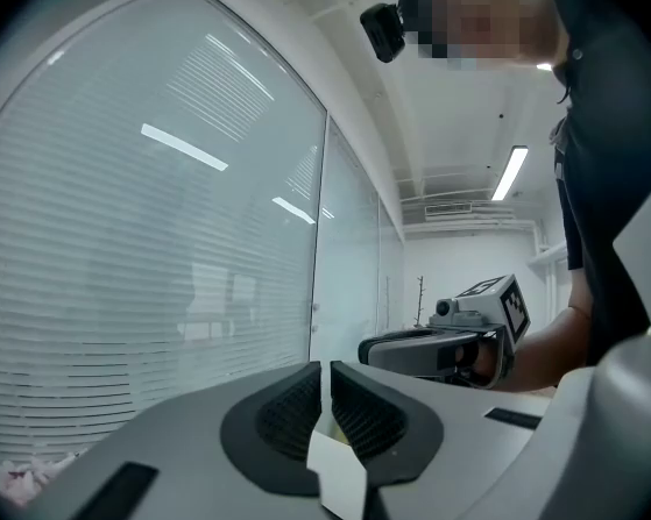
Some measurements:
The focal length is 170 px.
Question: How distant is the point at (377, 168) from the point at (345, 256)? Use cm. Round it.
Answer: Around 149 cm.

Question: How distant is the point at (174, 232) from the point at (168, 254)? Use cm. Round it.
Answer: Around 5 cm.

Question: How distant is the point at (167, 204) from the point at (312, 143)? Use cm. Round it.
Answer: Around 77 cm.

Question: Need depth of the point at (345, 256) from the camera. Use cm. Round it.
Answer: Looks like 103 cm.

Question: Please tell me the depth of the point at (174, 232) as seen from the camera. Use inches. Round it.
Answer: About 13 in from the camera.

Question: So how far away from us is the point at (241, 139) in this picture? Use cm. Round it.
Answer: About 50 cm.

